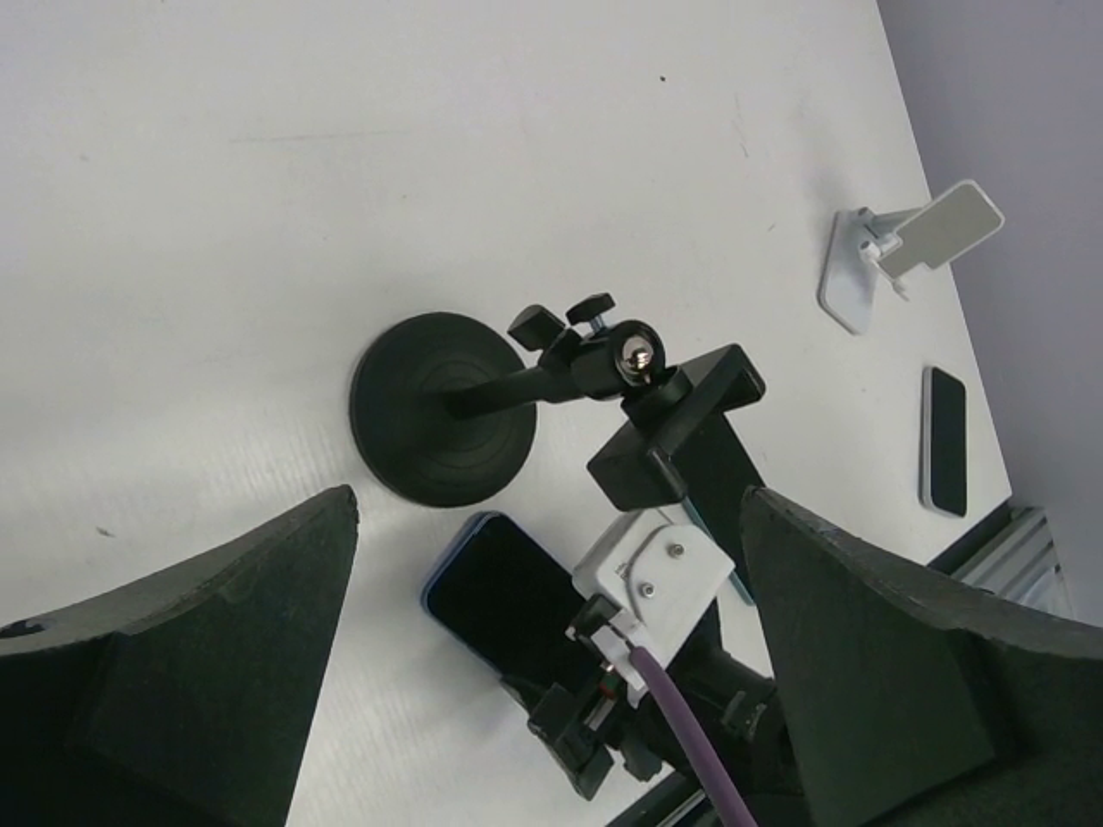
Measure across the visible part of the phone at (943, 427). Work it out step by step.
Actual size ≈ 14.6 cm
Edges: (943, 371), (943, 512)
Size in pixels = 512 - 371 = 141 px
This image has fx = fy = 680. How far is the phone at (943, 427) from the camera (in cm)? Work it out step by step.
Depth = focal length * actual size / size in pixels = 680 * 14.6 / 141 = 70.4 cm
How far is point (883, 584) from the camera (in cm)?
8.9
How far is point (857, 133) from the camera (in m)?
0.67
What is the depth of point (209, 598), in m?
0.09
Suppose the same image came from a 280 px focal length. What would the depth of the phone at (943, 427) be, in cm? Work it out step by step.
Depth = focal length * actual size / size in pixels = 280 * 14.6 / 141 = 29.0 cm
